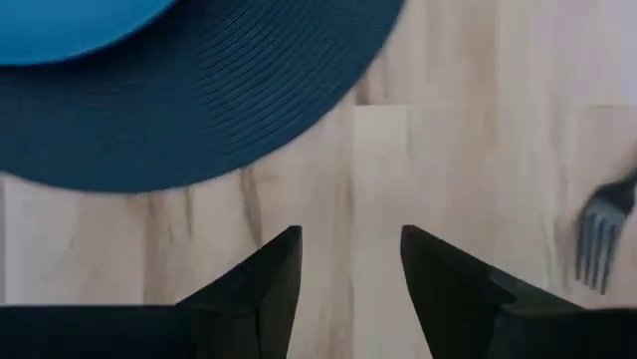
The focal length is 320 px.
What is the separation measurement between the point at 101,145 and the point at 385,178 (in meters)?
0.180

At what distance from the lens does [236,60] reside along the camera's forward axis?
199 mm

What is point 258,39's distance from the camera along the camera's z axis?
0.198 meters

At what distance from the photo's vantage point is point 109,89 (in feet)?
0.657

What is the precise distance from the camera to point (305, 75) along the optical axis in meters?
0.198

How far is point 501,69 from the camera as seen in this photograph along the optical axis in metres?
0.199

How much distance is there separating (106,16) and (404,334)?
268mm

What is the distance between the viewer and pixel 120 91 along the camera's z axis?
0.657ft

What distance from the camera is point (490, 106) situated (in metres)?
0.199

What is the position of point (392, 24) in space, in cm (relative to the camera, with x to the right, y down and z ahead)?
(4.6, -9.7, 19.7)

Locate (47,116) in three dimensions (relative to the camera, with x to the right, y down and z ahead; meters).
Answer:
(-0.171, -0.041, 0.201)

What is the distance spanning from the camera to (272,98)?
0.652 ft

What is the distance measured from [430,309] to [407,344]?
0.139 metres

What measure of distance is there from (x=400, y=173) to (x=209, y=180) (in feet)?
0.391
